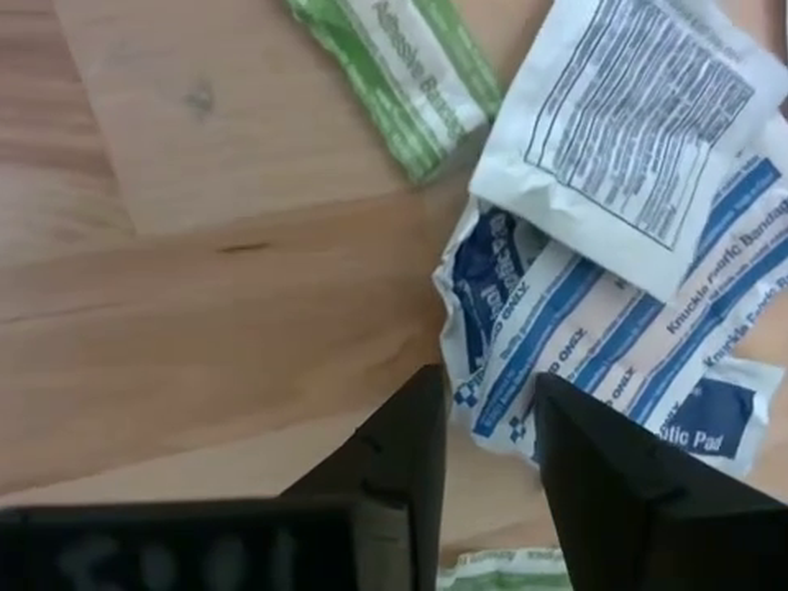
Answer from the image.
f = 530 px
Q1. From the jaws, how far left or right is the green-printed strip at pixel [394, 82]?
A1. Roughly 20 mm to the left.

